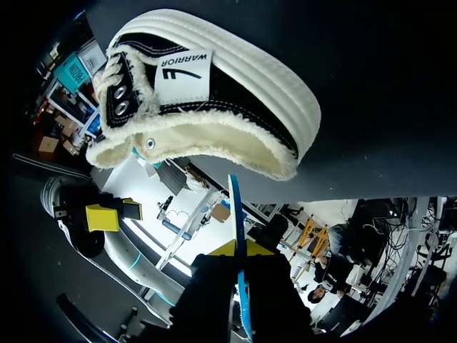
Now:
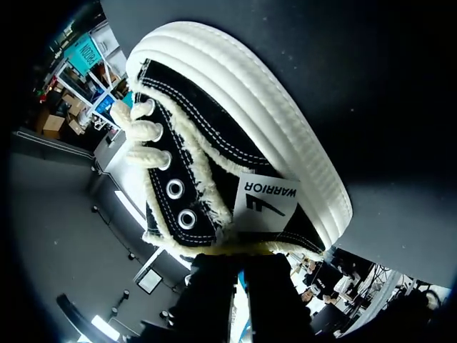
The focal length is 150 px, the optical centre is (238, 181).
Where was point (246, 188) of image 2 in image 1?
[162, 65]
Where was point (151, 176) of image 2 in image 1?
[107, 92]
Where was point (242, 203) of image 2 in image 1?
[160, 77]
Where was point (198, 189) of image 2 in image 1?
[134, 83]
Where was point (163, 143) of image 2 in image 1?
[120, 71]
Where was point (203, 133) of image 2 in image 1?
[143, 52]
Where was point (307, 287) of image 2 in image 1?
[318, 284]
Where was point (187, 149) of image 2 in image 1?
[132, 64]
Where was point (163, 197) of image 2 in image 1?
[110, 100]
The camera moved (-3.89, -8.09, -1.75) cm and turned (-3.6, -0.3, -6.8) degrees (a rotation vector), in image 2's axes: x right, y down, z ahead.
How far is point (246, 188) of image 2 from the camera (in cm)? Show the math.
Same point in image 1: (162, 65)
Lens distortion: too large to triangulate
Depth by eye ~ 7.3 cm
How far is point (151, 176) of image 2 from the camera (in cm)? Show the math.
Same point in image 1: (107, 92)
Lens distortion: too large to triangulate
Depth by eye ~ 7.8 cm
